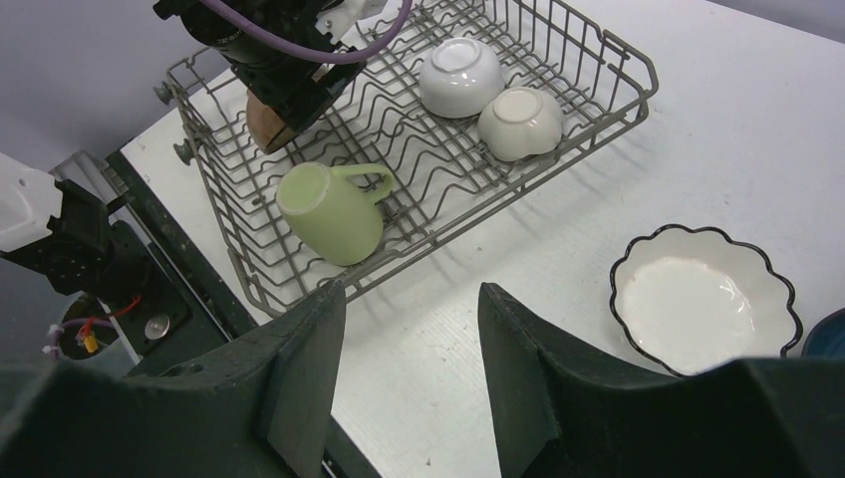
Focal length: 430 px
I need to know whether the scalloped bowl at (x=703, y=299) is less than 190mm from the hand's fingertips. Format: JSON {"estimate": false}
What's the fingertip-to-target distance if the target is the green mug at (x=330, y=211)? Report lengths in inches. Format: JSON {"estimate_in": 10.5}
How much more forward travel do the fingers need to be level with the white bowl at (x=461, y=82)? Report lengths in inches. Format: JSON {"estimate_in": 15.2}
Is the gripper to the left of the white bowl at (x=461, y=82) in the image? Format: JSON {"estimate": true}
